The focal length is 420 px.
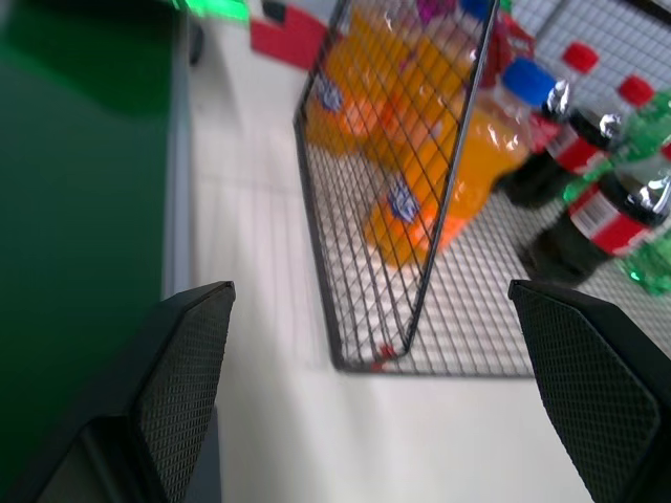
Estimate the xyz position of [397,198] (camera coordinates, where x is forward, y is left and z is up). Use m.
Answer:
(0.283, -0.043, 0.039)

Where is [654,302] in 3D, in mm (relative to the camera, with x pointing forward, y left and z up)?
(452, -356, -53)

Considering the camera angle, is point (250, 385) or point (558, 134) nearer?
point (250, 385)

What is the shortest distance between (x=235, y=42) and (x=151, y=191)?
13.08 inches

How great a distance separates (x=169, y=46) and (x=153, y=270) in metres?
0.18

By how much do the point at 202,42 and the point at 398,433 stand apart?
39.4cm

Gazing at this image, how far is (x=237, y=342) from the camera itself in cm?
22.6

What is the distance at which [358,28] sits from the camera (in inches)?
11.81

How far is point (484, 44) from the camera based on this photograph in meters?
0.16

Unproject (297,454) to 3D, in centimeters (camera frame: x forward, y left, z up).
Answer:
(19.9, 1.9, -9.7)

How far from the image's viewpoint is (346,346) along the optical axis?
9.93 inches

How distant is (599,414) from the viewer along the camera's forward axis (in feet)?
0.23

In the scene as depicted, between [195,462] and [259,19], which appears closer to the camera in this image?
[195,462]

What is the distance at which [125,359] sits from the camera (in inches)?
2.56

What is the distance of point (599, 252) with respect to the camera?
13.17 inches

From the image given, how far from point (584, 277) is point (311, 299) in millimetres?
253

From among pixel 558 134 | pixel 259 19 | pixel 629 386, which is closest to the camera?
pixel 629 386

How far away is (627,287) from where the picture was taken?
0.45m

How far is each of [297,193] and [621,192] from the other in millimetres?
250

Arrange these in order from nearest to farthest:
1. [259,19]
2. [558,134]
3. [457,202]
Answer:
[457,202] → [558,134] → [259,19]

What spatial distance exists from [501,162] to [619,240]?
148 millimetres

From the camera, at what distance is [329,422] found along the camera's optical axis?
0.710 ft
